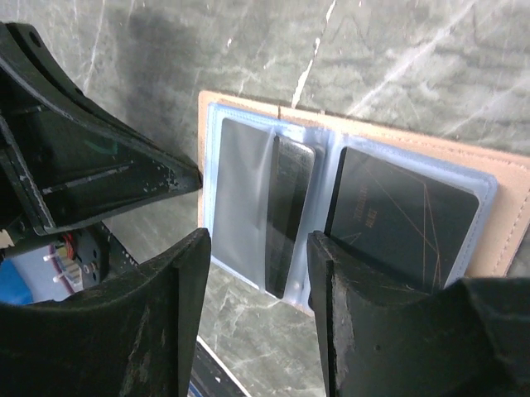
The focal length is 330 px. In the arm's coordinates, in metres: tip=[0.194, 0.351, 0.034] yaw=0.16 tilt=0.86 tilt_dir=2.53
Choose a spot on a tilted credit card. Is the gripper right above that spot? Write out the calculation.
Tilted credit card: pixel (288, 207)
Going straight down, the gripper lands at: (281, 224)
Offset right in the picture ≈ 0.004 m
Offset up in the picture ≈ 0.011 m
Picture right, in the arm's axes = (cos(yaw), sin(yaw)) = (cos(0.16), sin(0.16)) = (0.987, 0.159)
Picture up, in the arm's axes = (-sin(yaw), cos(yaw)) = (-0.159, 0.987)
Move = offset right · picture right + offset up · picture up = 0.004 · (0.987, 0.159) + 0.011 · (-0.159, 0.987) = (0.002, 0.011) m
Target = tip + move = (0.194, 0.351) + (0.002, 0.011) = (0.196, 0.362) m
Distance to move = √(0.002² + 0.011²) = 0.011 m
Lined up (within 0.02 m)? 0.011 < 0.02, so yes
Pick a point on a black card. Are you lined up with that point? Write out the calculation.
Black card: pixel (406, 219)
Going straight down, the gripper lands at: (281, 224)
Offset right in the picture ≈ 0.058 m
Offset up in the picture ≈ 0.019 m
Picture right, in the arm's axes = (cos(yaw), sin(yaw)) = (cos(0.16), sin(0.16)) = (0.987, 0.159)
Picture up, in the arm's axes = (-sin(yaw), cos(yaw)) = (-0.159, 0.987)
Move = offset right · picture right + offset up · picture up = 0.058 · (0.987, 0.159) + 0.019 · (-0.159, 0.987) = (0.054, 0.028) m
Target = tip + move = (0.194, 0.351) + (0.054, 0.028) = (0.248, 0.379) m
Distance to move = √(0.054² + 0.028²) = 0.061 m
Lined up (within 0.02 m)? 0.061 ≥ 0.02, so no
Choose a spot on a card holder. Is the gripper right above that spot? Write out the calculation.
Card holder: pixel (509, 217)
Going straight down, the gripper lands at: (281, 224)
Offset right in the picture ≈ 0.087 m
Offset up in the picture ≈ 0.023 m
Picture right, in the arm's axes = (cos(yaw), sin(yaw)) = (cos(0.16), sin(0.16)) = (0.987, 0.159)
Picture up, in the arm's axes = (-sin(yaw), cos(yaw)) = (-0.159, 0.987)
Move = offset right · picture right + offset up · picture up = 0.087 · (0.987, 0.159) + 0.023 · (-0.159, 0.987) = (0.082, 0.037) m
Target = tip + move = (0.194, 0.351) + (0.082, 0.037) = (0.276, 0.388) m
Distance to move = √(0.082² + 0.037²) = 0.090 m
Lined up (within 0.02 m)? 0.090 ≥ 0.02, so no
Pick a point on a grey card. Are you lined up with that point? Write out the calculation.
Grey card: pixel (242, 186)
Going straight down, the gripper lands at: (281, 224)
Offset right in the picture ≈ -0.026 m
Offset up in the picture ≈ 0.014 m
Picture right, in the arm's axes = (cos(yaw), sin(yaw)) = (cos(0.16), sin(0.16)) = (0.987, 0.159)
Picture up, in the arm's axes = (-sin(yaw), cos(yaw)) = (-0.159, 0.987)
Move = offset right · picture right + offset up · picture up = -0.026 · (0.987, 0.159) + 0.014 · (-0.159, 0.987) = (-0.028, 0.010) m
Target = tip + move = (0.194, 0.351) + (-0.028, 0.010) = (0.166, 0.361) m
Distance to move = √((-0.028)² + 0.010²) = 0.030 m
Lined up (within 0.02 m)? 0.030 ≥ 0.02, so no
